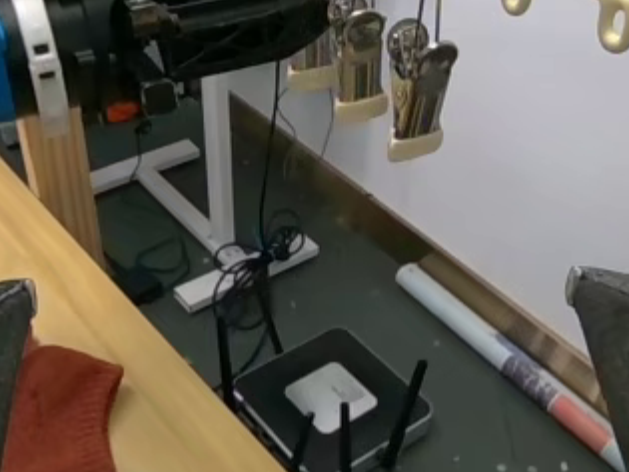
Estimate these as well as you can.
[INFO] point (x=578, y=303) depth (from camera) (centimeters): 11.2
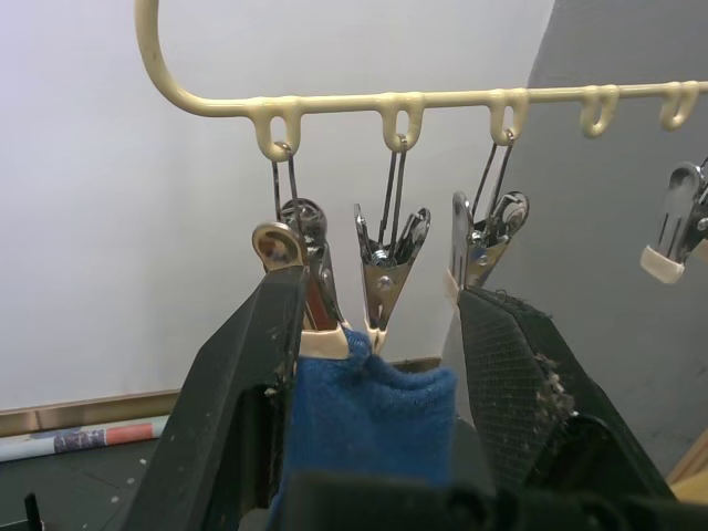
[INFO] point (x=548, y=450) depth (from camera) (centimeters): 6.5
